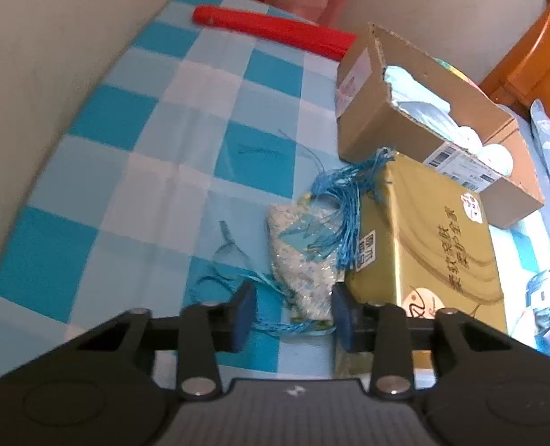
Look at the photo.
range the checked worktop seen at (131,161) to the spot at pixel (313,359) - 162 millimeters
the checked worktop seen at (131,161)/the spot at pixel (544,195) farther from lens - the spot at pixel (544,195)
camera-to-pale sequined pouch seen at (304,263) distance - 175 millimeters
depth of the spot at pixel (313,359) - 173 millimeters
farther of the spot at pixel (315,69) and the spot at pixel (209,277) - the spot at pixel (315,69)
